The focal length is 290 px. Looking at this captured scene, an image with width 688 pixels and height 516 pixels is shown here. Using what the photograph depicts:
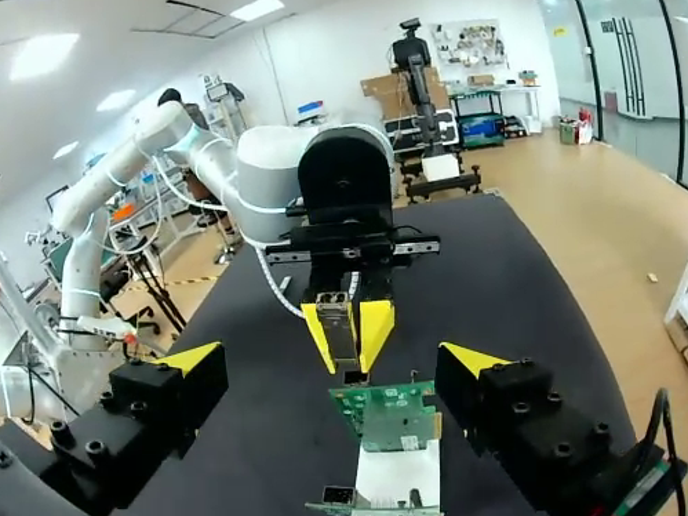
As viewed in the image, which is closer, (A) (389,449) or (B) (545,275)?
(A) (389,449)

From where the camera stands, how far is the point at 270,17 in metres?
2.751

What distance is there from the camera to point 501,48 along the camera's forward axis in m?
2.660

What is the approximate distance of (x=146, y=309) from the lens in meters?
2.045

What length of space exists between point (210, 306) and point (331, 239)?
458 mm

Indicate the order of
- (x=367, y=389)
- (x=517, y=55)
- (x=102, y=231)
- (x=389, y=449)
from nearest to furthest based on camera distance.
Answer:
(x=367, y=389), (x=389, y=449), (x=102, y=231), (x=517, y=55)

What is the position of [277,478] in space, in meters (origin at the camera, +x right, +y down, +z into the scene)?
(-0.070, 0.236, 0.240)

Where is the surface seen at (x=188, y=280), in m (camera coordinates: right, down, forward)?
(-1.477, 0.228, 2.489)

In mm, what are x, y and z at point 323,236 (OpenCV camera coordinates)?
(-15, -15, 211)

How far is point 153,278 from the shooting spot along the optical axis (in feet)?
4.375

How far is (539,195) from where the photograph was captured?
6.216ft

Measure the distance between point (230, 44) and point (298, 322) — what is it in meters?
4.263

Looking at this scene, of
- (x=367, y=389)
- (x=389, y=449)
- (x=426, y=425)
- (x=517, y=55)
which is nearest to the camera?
(x=367, y=389)

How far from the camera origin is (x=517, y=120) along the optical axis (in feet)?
10.126

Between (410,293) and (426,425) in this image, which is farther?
(410,293)

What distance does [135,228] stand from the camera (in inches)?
101.53

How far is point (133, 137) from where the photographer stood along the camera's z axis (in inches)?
18.31

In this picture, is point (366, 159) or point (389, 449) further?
point (389, 449)

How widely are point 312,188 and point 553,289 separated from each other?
1.191 feet

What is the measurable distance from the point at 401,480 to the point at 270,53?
420.7 centimetres

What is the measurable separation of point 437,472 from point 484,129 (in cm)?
379.7

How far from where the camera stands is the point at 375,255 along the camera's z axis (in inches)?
8.09

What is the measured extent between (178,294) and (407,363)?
2535mm
